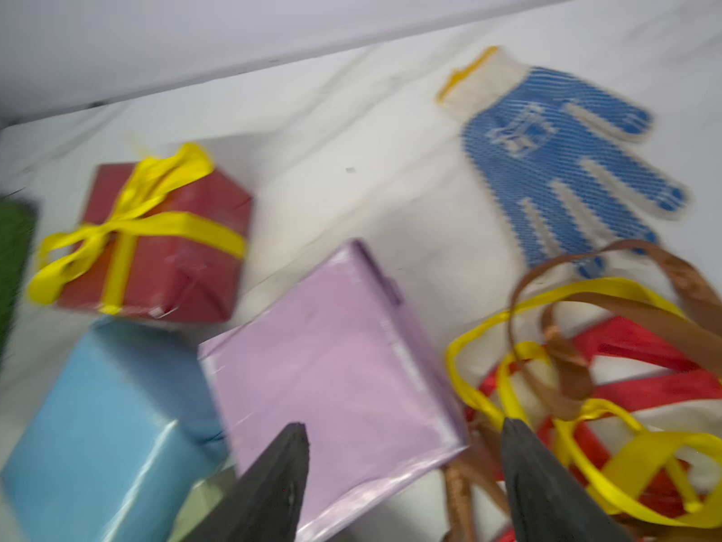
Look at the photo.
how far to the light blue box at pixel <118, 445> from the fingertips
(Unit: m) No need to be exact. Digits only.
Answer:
0.25
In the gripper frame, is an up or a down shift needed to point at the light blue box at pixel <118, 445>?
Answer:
down
